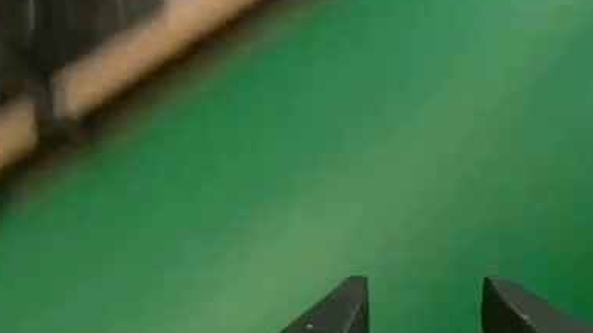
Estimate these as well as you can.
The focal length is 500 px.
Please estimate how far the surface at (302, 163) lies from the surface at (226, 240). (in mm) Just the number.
79
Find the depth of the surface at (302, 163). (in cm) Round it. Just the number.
38
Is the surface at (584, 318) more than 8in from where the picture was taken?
yes
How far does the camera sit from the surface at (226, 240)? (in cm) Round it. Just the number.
36
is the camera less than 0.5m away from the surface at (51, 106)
yes
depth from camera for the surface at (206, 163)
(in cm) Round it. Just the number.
38
